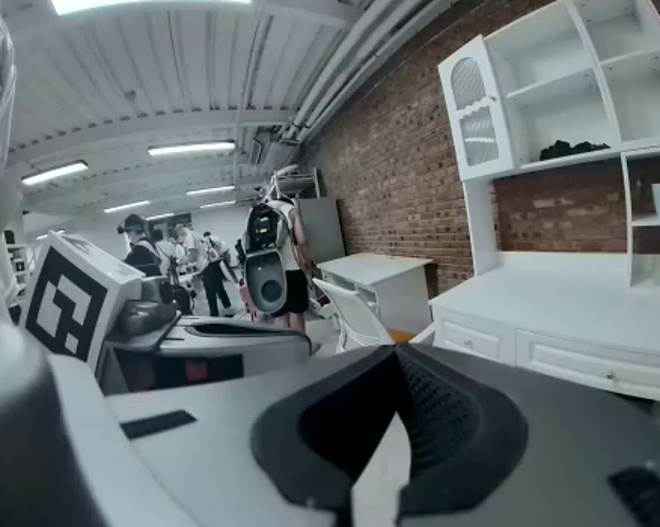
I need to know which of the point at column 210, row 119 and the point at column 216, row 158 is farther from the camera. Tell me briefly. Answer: That's the point at column 216, row 158.
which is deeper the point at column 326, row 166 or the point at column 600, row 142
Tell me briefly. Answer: The point at column 326, row 166.
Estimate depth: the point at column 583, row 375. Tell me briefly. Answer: Roughly 0.36 metres.
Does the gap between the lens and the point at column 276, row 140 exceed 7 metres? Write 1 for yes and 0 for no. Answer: 0
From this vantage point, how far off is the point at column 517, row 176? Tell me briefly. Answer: Roughly 0.89 metres from the viewpoint.
